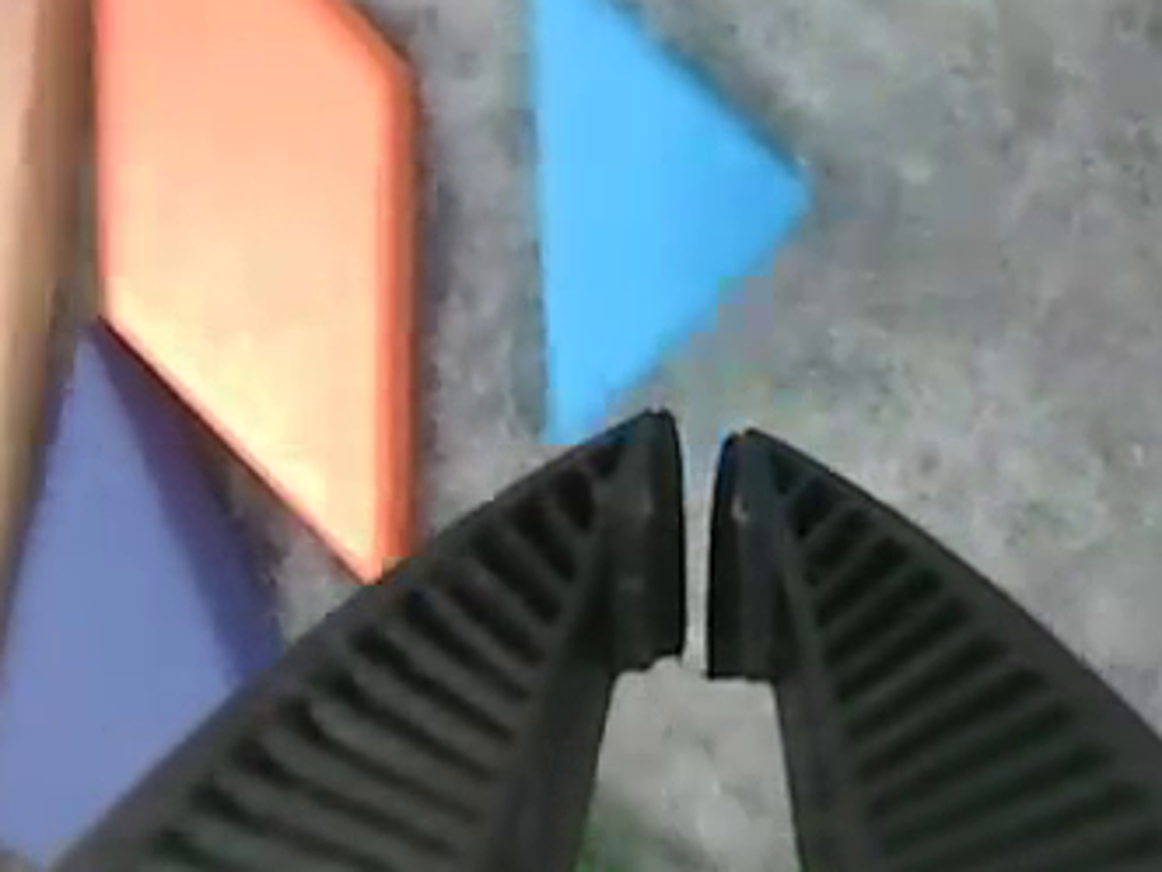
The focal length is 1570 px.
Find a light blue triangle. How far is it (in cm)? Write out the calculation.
Location: (631, 201)
Opposite edges: (535, 189), (801, 174)
Size in the image = sqrt((801 - 535)^2 + (189 - 174)^2) = 266 px
Actual size: about 2.3 cm
Distance = focal length * actual size / size in the image = 1570 * 2.3 / 266 = 13.6 cm
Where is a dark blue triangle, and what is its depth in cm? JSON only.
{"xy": [110, 604], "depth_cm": 14.3}
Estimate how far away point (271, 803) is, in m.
0.085
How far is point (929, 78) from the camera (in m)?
0.145
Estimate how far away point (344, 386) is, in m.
0.140
